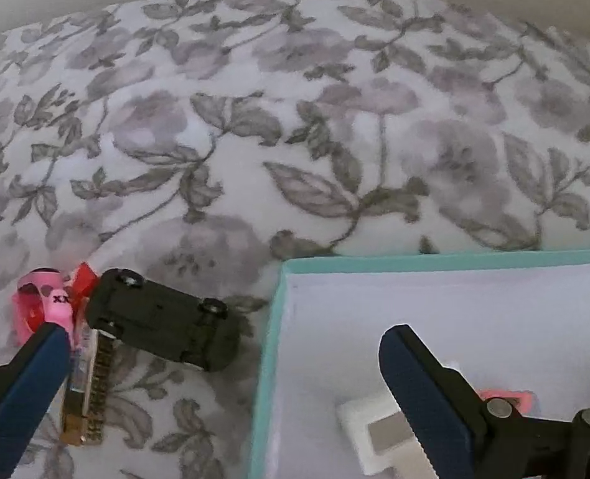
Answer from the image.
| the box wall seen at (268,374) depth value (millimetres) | 153 |
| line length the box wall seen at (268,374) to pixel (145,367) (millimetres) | 74 |
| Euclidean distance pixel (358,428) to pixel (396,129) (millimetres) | 166 |
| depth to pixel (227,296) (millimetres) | 198 |
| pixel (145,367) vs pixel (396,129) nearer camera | pixel (145,367) |
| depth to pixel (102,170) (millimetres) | 242 |
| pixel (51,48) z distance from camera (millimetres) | 333 |
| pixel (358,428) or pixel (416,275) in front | pixel (358,428) |
